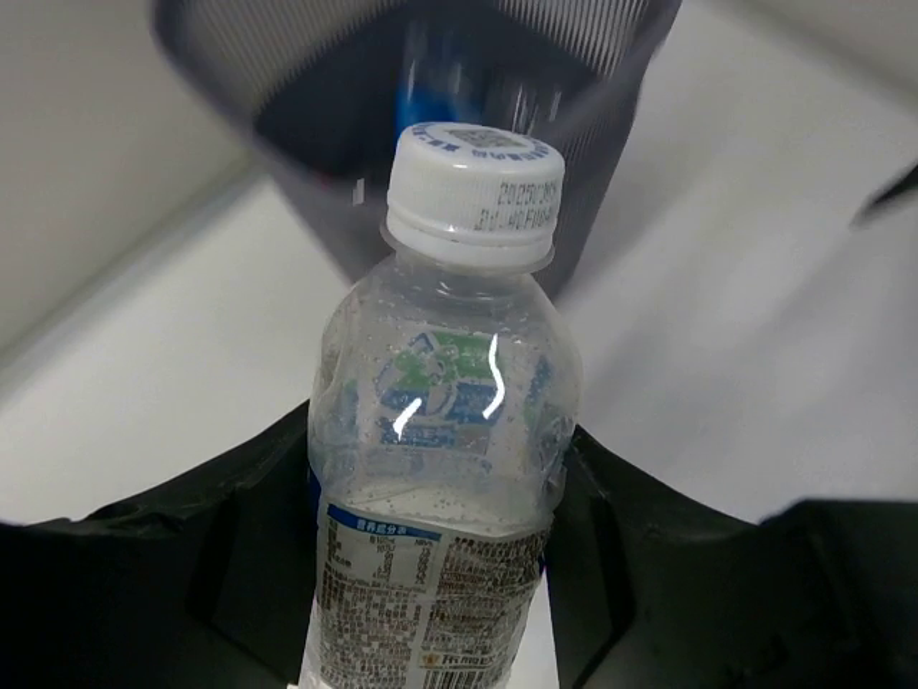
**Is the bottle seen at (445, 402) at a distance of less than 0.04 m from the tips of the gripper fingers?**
no

